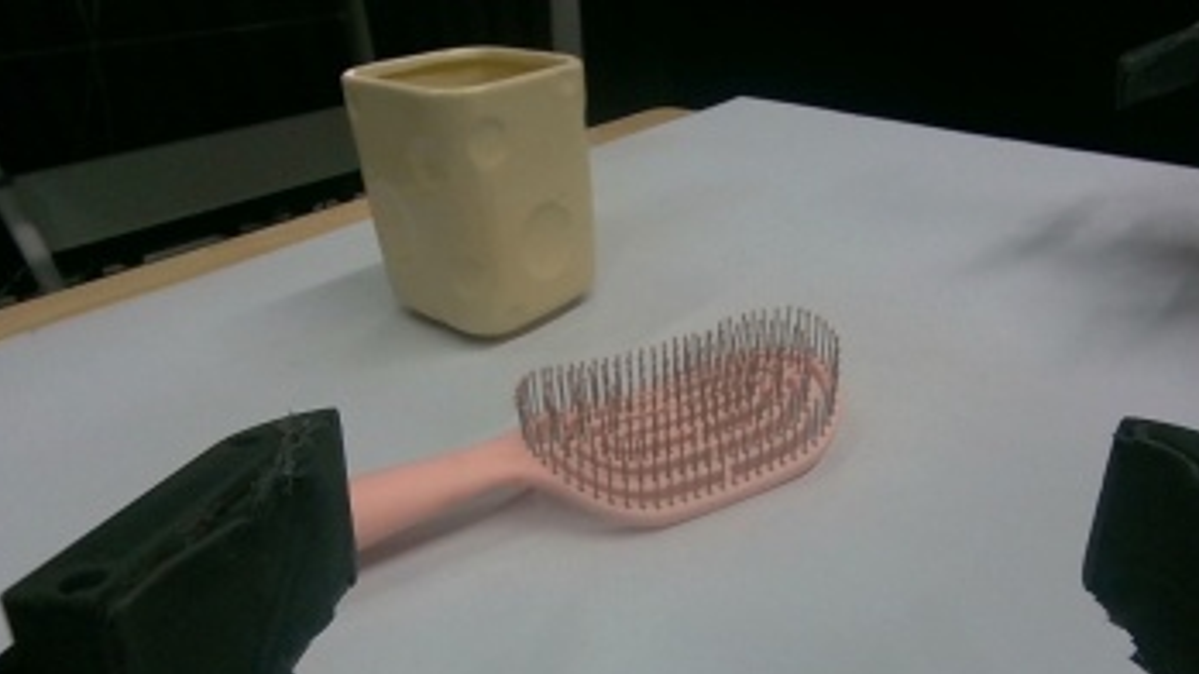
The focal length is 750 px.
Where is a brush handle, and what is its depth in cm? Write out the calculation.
Position in the image: (413, 490)
Opposite edges: (428, 459), (448, 510)
Size in the image = √((448 - 428)² + (510 - 459)²) = 55 px
Physical size ≈ 1.7 cm
Depth = focal length × physical size / size in the image = 750 × 1.7 / 55 = 23.2 cm
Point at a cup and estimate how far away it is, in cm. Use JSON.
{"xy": [468, 132], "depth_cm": 28.5}
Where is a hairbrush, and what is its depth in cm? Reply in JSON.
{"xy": [668, 428], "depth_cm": 26.6}
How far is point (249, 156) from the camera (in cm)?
163.8
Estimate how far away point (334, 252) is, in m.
0.43
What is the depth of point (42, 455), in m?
0.28
